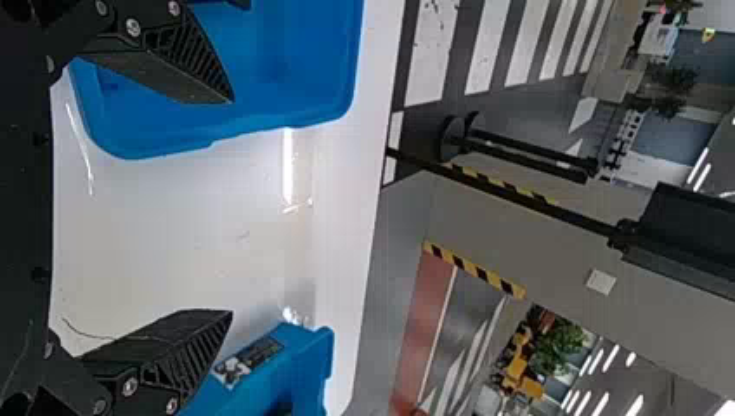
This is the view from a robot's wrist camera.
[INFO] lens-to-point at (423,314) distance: 11.8 feet.
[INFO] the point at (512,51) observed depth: 9.5 feet.
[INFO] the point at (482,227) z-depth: 8.5 feet.
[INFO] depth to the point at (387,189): 7.3 feet.
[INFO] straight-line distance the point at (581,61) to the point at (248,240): 18.8 feet.
